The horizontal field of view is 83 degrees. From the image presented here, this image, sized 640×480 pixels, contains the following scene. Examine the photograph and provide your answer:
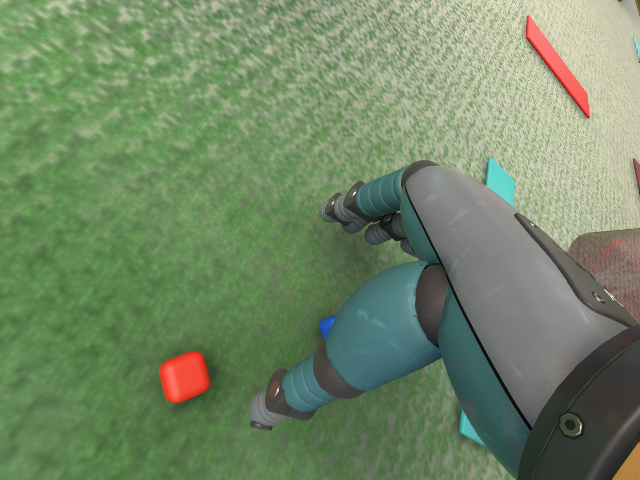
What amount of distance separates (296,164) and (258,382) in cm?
14.5

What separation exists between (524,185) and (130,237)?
461mm

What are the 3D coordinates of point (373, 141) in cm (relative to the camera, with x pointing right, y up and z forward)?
(4.6, 8.6, 31.5)

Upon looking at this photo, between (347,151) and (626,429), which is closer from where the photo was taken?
(626,429)

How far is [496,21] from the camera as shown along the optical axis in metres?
0.583

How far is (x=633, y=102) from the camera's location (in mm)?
1054

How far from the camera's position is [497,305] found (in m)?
0.078

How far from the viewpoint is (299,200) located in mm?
250

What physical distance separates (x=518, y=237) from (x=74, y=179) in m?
0.190

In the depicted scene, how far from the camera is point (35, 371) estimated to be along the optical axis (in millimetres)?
147

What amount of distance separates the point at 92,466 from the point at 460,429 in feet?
0.770

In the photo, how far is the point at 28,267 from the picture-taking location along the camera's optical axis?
0.510 ft

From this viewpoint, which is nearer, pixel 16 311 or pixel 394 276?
pixel 394 276

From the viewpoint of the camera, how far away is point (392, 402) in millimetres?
245

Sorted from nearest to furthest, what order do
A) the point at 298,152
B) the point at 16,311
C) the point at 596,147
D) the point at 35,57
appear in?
the point at 16,311 < the point at 35,57 < the point at 298,152 < the point at 596,147

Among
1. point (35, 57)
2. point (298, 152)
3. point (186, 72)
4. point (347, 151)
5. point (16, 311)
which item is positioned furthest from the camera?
point (347, 151)

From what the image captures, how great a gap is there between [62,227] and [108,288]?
0.035 m

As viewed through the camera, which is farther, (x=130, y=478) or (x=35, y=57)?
(x=35, y=57)

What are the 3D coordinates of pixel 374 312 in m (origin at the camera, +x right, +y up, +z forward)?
(0.015, -0.020, 0.101)

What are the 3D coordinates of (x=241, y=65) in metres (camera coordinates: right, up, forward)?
(-0.055, 0.123, 0.255)

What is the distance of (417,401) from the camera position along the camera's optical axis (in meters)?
0.258

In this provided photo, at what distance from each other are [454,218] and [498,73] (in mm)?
530

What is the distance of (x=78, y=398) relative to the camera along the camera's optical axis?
152 millimetres
